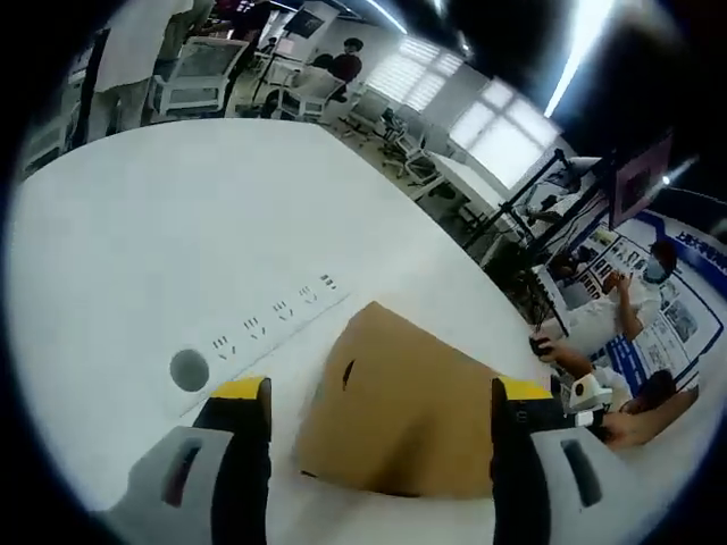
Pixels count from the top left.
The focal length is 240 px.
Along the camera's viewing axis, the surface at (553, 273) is 2.72m out.
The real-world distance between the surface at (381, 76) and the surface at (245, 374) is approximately 5.61m.
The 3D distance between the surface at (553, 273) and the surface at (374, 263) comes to 3.41m.
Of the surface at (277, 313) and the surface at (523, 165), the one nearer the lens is the surface at (277, 313).
